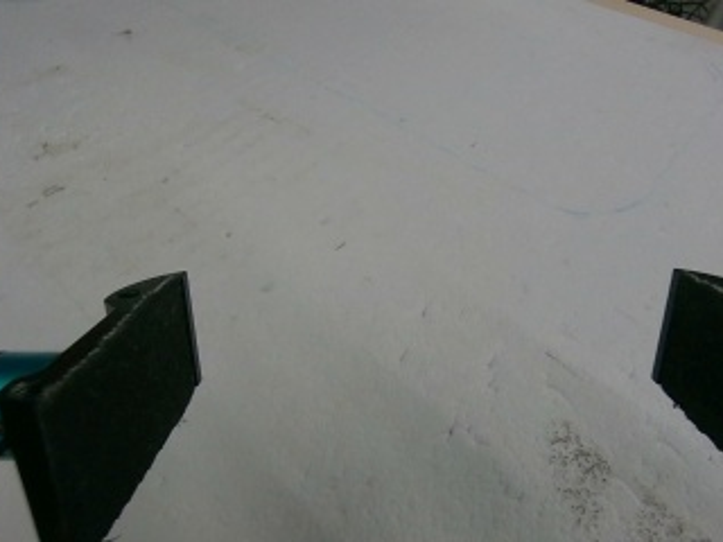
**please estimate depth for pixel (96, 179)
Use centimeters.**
Approximately 21.3 cm

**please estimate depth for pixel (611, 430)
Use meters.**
Approximately 0.140 m

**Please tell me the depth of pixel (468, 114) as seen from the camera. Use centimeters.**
Approximately 24.4 cm

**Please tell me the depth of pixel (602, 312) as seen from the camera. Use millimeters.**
Approximately 166 mm

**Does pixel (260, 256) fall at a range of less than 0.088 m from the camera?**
No

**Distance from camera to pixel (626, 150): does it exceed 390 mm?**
No

